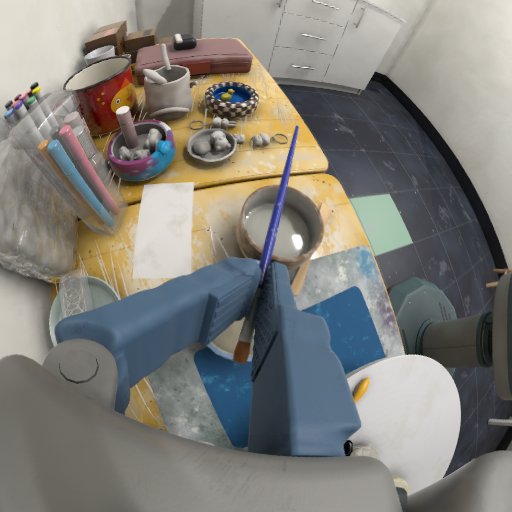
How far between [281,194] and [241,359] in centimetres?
11.1

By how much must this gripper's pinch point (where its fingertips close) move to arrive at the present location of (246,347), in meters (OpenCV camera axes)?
(-0.010, 0.034, -0.023)

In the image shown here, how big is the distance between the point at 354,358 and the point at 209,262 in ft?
0.65

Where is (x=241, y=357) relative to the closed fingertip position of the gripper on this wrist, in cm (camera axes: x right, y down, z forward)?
(-1.2, 3.9, -2.6)

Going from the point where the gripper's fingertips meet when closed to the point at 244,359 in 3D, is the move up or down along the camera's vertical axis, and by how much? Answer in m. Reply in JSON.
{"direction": "down", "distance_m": 0.041}

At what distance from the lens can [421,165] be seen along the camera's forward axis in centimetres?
124.5

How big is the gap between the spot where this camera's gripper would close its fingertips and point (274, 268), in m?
0.02

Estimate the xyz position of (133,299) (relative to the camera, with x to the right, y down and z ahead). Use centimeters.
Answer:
(-3.9, 1.4, 6.4)

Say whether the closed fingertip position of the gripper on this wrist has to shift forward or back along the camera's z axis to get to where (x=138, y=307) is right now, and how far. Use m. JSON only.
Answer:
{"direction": "back", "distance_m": 0.082}

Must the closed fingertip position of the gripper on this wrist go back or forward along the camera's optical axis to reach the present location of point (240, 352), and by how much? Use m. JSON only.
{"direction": "back", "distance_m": 0.025}

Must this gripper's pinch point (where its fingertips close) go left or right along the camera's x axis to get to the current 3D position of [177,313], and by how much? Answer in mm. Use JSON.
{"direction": "left", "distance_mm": 31}

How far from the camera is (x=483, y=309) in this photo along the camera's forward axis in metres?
0.95

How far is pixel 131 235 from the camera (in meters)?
0.23

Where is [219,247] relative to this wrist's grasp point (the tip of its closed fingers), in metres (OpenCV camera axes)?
(-0.044, -0.026, 0.104)

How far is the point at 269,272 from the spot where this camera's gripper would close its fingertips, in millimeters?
15

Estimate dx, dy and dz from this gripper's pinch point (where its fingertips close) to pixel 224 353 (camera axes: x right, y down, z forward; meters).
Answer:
(-0.028, 0.057, 0.017)

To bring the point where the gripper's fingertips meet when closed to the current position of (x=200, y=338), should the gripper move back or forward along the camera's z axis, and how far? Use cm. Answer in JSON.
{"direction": "back", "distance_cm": 4.9}

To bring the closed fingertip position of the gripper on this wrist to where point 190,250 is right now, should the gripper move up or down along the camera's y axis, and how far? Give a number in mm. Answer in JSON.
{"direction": "up", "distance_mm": 23}

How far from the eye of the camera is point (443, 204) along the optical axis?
115.6 cm
